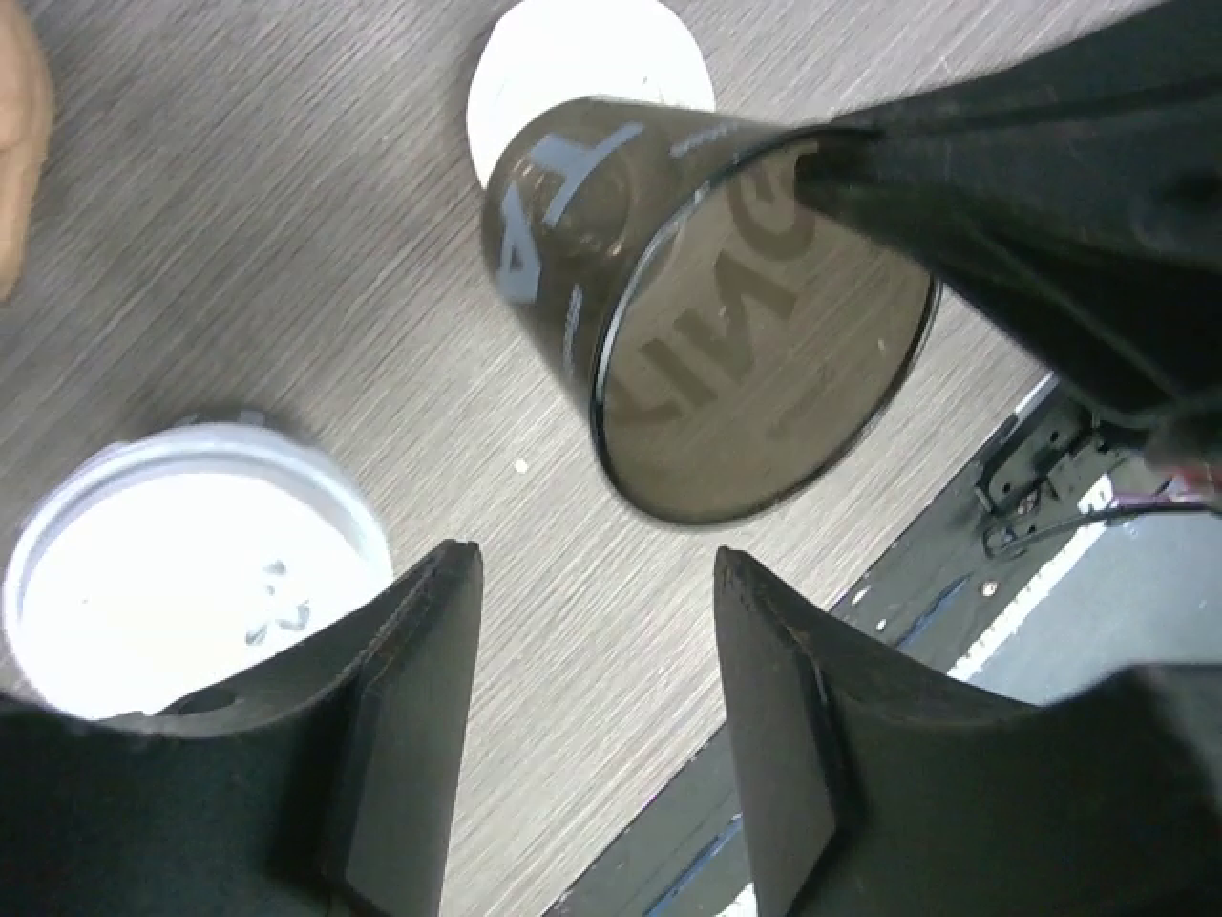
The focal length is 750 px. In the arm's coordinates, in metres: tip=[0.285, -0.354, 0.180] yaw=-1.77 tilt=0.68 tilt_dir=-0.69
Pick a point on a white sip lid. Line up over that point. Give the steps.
White sip lid: pixel (554, 52)
Going straight down, the gripper lands at: (451, 397)
Offset right in the image ≈ 0.042 m
Offset up in the image ≈ 0.124 m
Image right, in the arm's axes = (cos(yaw), sin(yaw)) = (cos(-1.77), sin(-1.77)) = (-0.198, -0.980)
Image up, in the arm's axes = (-sin(yaw), cos(yaw)) = (0.980, -0.198)
Move = offset right × image right + offset up × image up = 0.042 × (-0.198, -0.980) + 0.124 × (0.980, -0.198) = (0.113, -0.066) m
Target = tip + move = (0.285, -0.354) + (0.113, -0.066) = (0.398, -0.420) m
Distance to move = √(0.113² + (-0.066)²) = 0.131 m
Lined up already (within 0.02 m)? 0.131 ≥ 0.02, so no
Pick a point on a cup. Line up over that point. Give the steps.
Cup: pixel (732, 335)
Going straight down, the gripper lands at: (451, 397)
Offset right in the image ≈ 0.047 m
Offset up in the image ≈ 0.037 m
Image right, in the arm's axes = (cos(yaw), sin(yaw)) = (cos(-1.77), sin(-1.77)) = (-0.198, -0.980)
Image up, in the arm's axes = (-sin(yaw), cos(yaw)) = (0.980, -0.198)
Move = offset right × image right + offset up × image up = 0.047 × (-0.198, -0.980) + 0.037 × (0.980, -0.198) = (0.027, -0.053) m
Target = tip + move = (0.285, -0.354) + (0.027, -0.053) = (0.312, -0.407) m
Distance to move = √(0.027² + (-0.053)²) = 0.059 m
Lined up already (within 0.02 m)? 0.059 ≥ 0.02, so no
